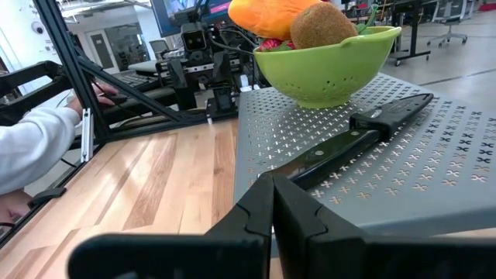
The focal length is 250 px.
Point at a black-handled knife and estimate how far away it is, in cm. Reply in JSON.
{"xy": [374, 124], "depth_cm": 19.5}
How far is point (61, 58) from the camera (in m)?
0.627
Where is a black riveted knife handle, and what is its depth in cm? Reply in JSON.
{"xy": [308, 169], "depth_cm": 15.6}
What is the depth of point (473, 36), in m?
4.774
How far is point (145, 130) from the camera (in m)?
0.733
